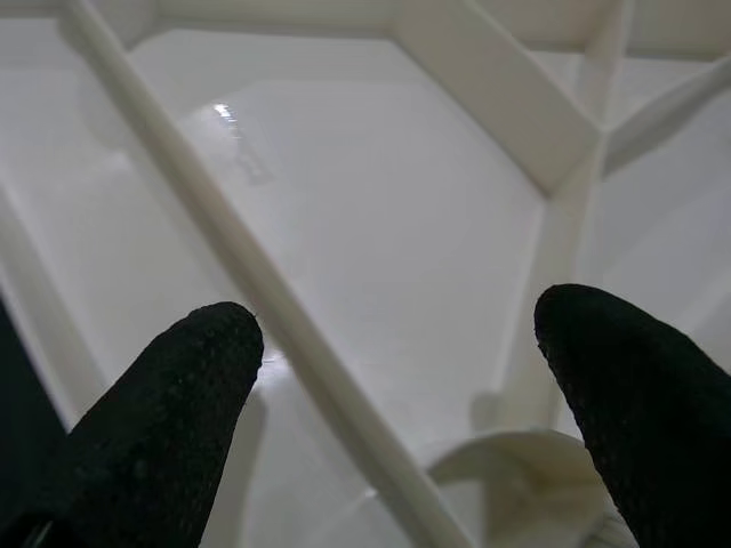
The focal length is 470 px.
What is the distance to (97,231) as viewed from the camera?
12.8 cm

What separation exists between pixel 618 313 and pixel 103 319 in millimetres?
117

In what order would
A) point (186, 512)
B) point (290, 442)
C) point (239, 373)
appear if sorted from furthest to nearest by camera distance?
point (290, 442) > point (239, 373) > point (186, 512)

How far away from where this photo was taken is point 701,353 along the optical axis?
2.81 inches

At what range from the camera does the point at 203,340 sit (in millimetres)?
78

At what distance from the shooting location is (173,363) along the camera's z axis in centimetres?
7.0

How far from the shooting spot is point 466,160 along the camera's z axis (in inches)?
7.61

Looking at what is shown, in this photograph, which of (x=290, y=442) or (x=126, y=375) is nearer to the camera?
(x=126, y=375)

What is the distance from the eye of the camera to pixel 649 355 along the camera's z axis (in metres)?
0.072

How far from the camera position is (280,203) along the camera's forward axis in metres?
0.153

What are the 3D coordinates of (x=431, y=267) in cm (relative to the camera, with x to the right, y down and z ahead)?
(2.2, -0.2, 16.2)

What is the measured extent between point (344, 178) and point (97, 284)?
8.6cm

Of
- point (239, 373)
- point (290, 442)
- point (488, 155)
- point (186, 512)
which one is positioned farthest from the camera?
point (488, 155)

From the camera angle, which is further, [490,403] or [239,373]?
[490,403]

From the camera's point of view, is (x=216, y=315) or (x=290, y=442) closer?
(x=216, y=315)

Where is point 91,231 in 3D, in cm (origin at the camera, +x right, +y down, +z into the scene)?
(-7.6, -1.2, 12.8)

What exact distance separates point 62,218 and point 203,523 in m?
0.097

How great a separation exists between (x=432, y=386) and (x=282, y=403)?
0.045 meters

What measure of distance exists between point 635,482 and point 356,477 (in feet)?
0.225

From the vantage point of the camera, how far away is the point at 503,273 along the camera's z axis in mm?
170

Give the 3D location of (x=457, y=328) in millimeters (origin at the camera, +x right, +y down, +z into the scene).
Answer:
(29, 18, 153)

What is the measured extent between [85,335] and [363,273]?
0.260ft

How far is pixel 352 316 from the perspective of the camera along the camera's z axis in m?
0.143
